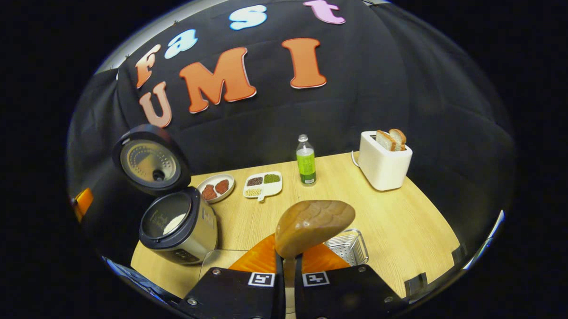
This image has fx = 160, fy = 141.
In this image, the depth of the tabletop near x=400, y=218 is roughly 30.2 cm.
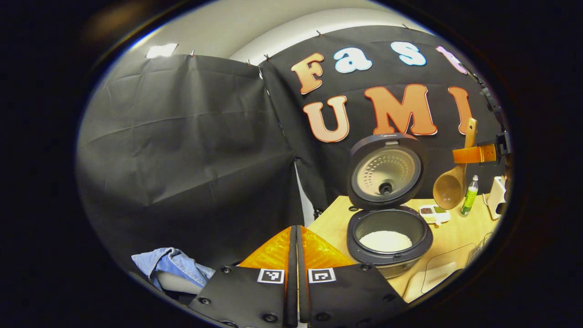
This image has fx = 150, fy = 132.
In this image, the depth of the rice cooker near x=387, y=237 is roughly 36.4 cm.
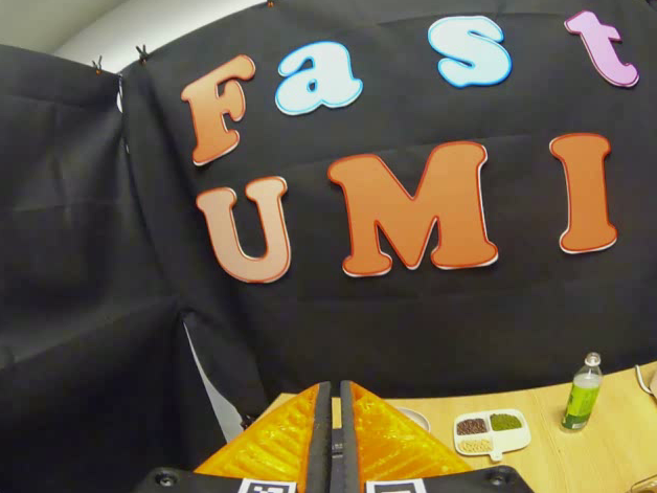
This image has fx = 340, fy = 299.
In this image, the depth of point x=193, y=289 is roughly 110.9 cm.
